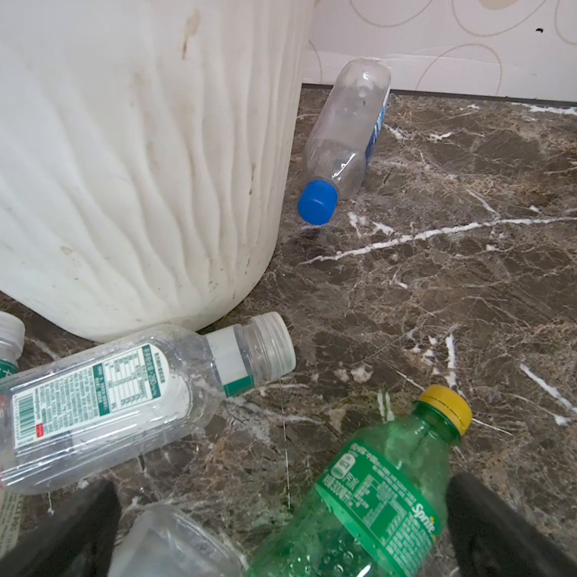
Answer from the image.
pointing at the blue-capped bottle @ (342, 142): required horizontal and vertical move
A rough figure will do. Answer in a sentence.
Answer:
To face the blue-capped bottle @ (342, 142) head-on, the hand should translate 52mm right and 71mm up.
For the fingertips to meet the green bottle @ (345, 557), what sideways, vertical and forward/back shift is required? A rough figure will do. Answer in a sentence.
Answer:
Relative to the gripper's fingertips, the green bottle @ (345, 557) is positioned 30mm right, 81mm down and 27mm forward.
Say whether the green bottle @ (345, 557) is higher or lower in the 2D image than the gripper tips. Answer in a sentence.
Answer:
The green bottle @ (345, 557) is lower in the 2D image.
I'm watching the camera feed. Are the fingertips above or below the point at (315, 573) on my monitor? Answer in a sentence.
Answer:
The fingertips appear above the point at (315, 573) in the image.
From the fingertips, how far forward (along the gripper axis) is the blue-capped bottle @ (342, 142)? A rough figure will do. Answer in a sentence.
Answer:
In the pointing direction, the distance still to close between the jaws and the blue-capped bottle @ (342, 142) is 239mm.
